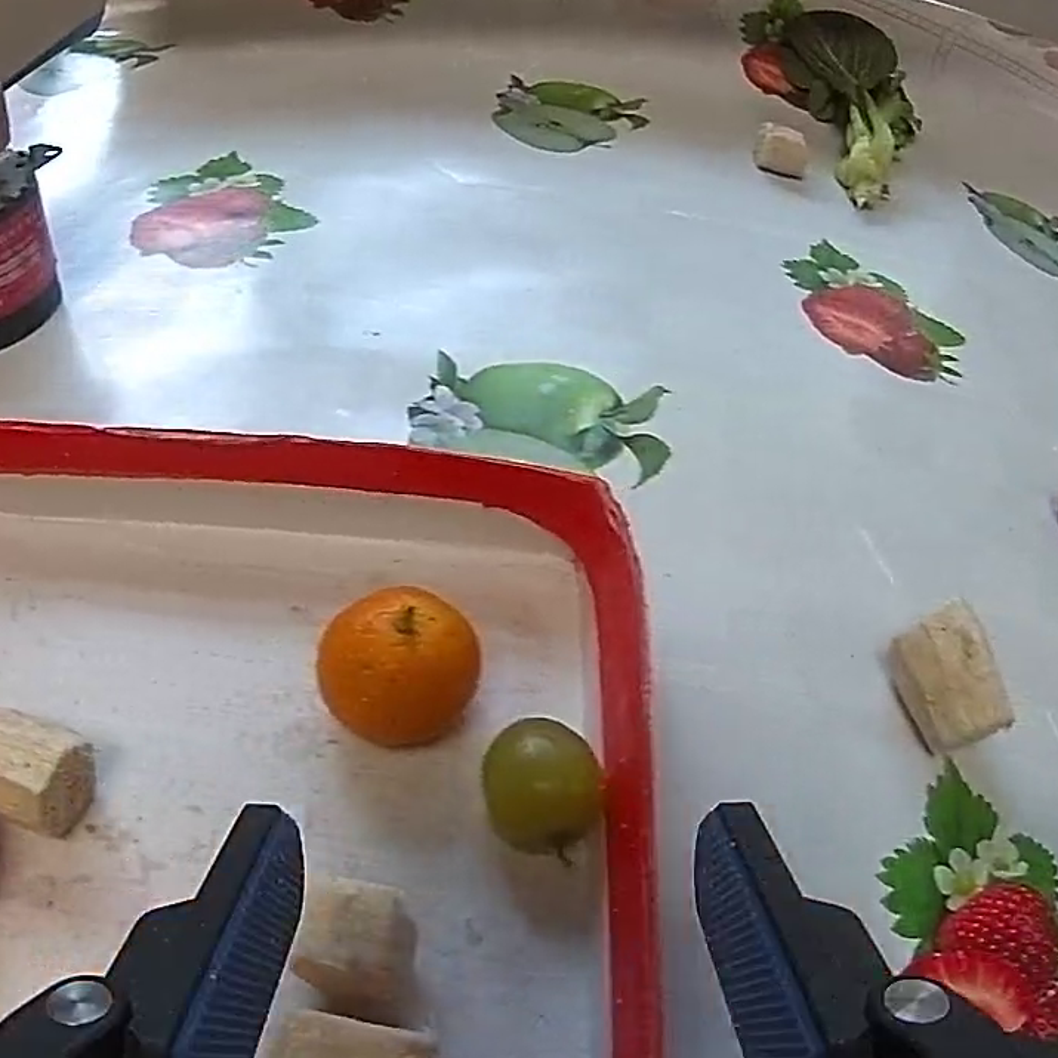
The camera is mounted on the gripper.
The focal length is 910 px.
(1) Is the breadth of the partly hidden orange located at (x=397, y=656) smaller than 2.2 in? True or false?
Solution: True.
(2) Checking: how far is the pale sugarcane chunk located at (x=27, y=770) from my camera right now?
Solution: 6.5 in.
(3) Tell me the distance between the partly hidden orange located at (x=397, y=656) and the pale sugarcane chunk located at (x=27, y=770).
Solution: 3.2 in.
